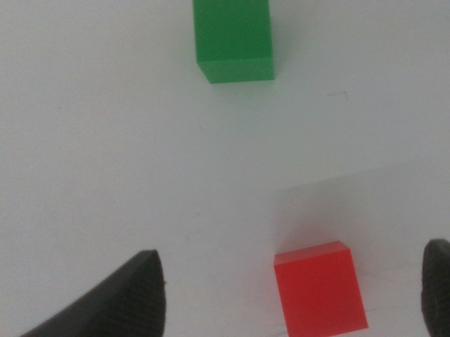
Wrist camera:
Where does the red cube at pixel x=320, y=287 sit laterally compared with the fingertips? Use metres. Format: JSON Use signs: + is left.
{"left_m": -0.017}
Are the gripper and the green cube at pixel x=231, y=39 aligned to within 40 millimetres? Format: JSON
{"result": false}
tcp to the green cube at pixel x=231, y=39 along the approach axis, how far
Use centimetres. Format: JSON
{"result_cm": 16.4}
